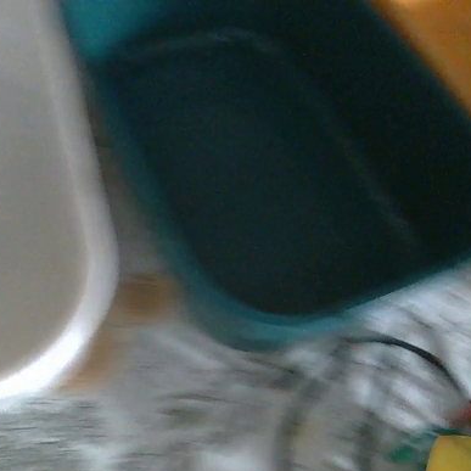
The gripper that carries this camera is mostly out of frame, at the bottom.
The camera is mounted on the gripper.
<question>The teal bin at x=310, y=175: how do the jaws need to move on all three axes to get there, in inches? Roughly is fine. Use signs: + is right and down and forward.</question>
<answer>[+3, +0, +8]</answer>
